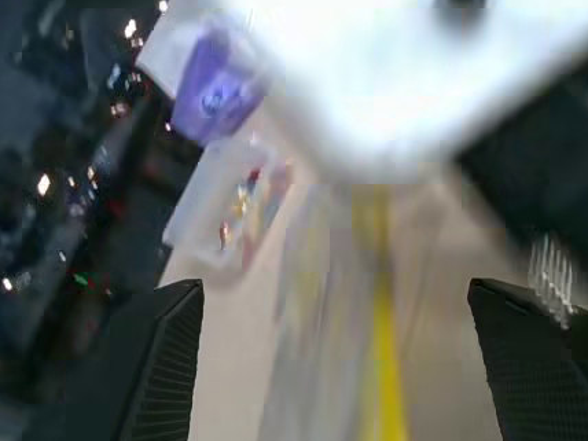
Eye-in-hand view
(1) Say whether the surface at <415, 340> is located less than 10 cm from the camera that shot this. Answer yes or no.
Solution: No
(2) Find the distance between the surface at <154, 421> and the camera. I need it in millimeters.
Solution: 66 mm
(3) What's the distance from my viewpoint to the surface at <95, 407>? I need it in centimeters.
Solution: 6.0 cm
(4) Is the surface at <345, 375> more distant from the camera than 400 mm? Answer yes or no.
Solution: No
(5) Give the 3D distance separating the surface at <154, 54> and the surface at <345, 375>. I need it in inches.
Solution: 17.5 in
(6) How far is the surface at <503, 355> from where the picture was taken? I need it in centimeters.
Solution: 8.9 cm
